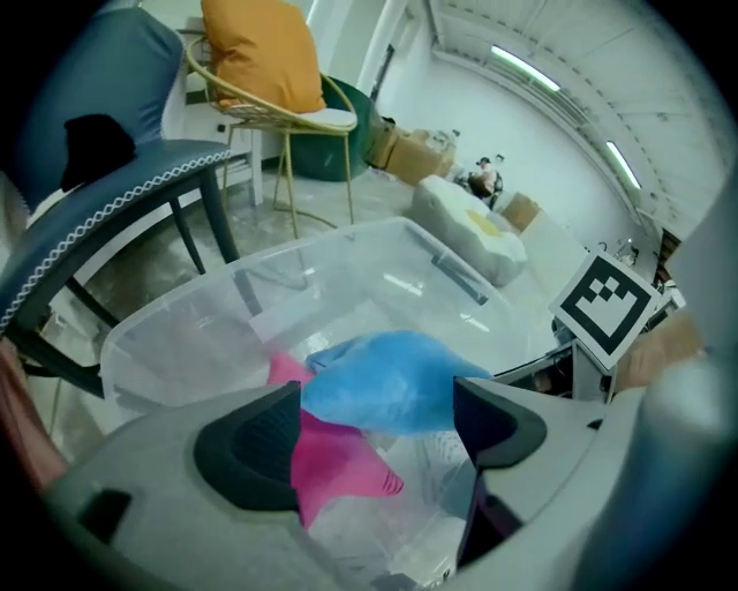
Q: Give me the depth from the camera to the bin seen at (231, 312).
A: 21.8 cm
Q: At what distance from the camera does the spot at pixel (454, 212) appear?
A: 77.2 cm
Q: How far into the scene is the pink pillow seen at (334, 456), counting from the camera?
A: 18.6 cm
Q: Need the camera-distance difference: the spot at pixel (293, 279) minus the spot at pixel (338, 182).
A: -90.5 cm
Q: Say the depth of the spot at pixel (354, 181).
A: 130.0 cm
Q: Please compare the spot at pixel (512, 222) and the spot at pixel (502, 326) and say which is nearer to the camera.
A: the spot at pixel (502, 326)
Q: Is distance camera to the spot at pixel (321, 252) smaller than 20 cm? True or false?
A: false
